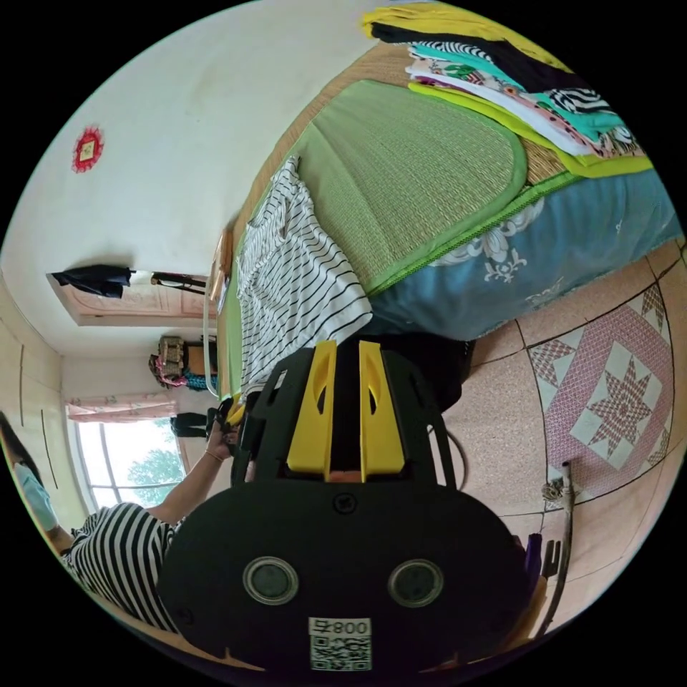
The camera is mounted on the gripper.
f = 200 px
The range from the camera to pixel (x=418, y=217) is 21.4 cm.
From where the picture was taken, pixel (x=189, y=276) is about 146.8 cm away.
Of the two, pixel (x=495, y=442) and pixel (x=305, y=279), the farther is pixel (x=495, y=442).
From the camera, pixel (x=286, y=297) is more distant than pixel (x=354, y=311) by 19.1 cm.
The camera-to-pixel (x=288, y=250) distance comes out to 47.5 cm.
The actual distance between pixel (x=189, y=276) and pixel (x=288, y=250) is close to 171.7 cm.
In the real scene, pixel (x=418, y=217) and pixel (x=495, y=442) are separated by 82.7 cm, point to point.
